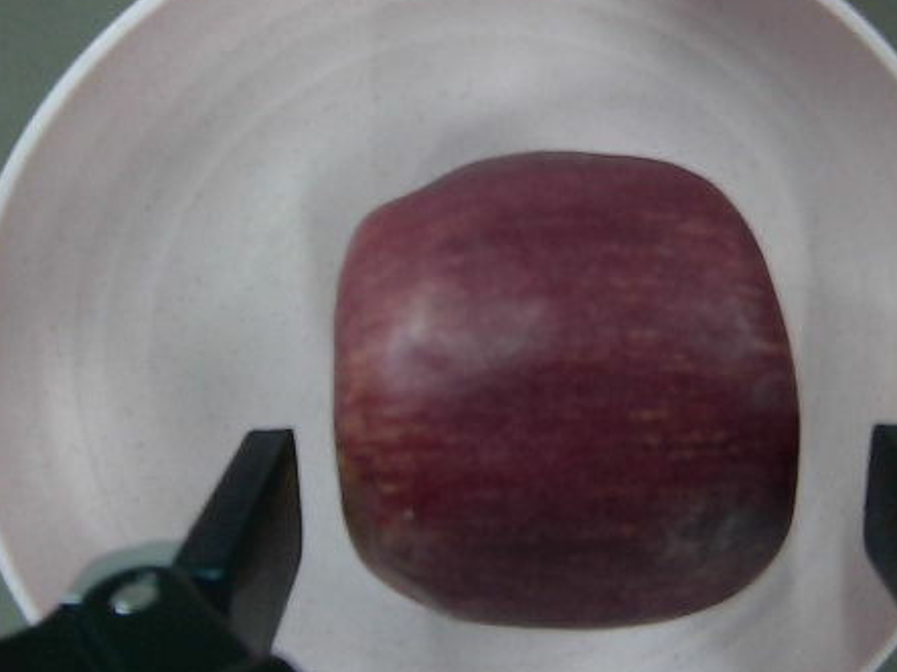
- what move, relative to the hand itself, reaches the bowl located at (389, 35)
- left 35 mm; up 69 mm; forward 32 mm
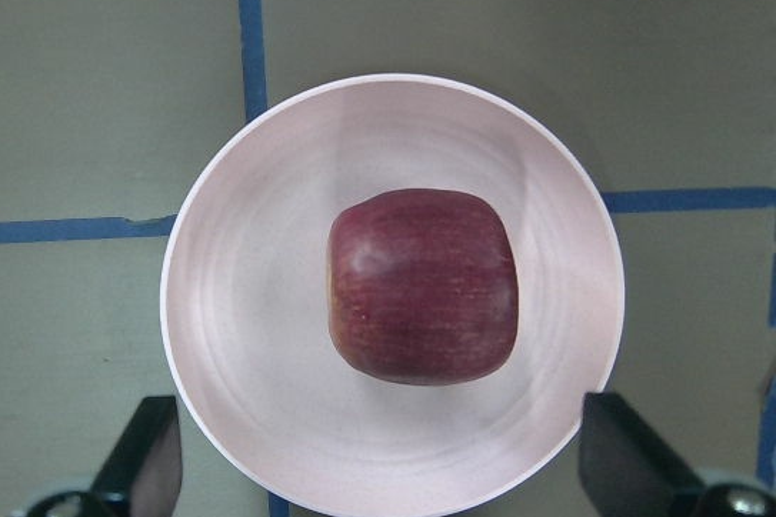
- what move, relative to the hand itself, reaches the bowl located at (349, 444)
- left 6 mm; down 85 mm; forward 145 mm
